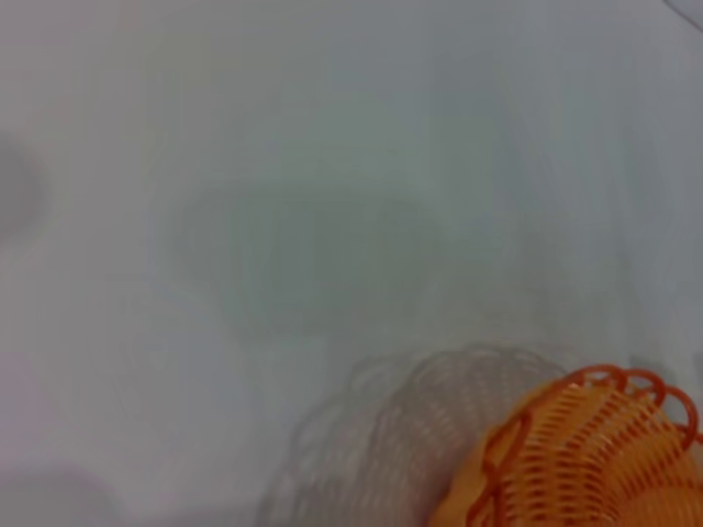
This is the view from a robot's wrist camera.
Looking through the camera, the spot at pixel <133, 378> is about 0.176m away.
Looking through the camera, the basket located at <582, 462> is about 0.273m away.
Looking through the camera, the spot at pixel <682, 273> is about 0.440m away.
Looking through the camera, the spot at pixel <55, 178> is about 0.173m away.
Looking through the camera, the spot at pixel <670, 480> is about 0.287m away.
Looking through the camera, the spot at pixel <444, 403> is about 0.256m away.
